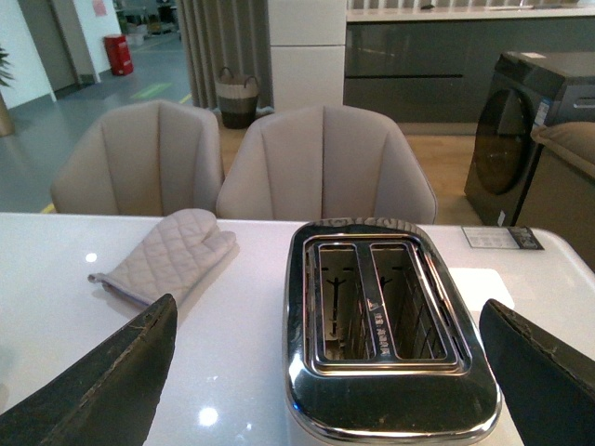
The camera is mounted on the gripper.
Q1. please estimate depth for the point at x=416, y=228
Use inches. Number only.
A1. 16.0

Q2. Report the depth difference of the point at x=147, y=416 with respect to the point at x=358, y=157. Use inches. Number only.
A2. -31.7

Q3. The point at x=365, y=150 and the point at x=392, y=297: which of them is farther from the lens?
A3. point at x=365, y=150

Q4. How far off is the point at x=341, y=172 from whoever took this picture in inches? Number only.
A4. 35.5

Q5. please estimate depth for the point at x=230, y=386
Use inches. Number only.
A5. 18.2

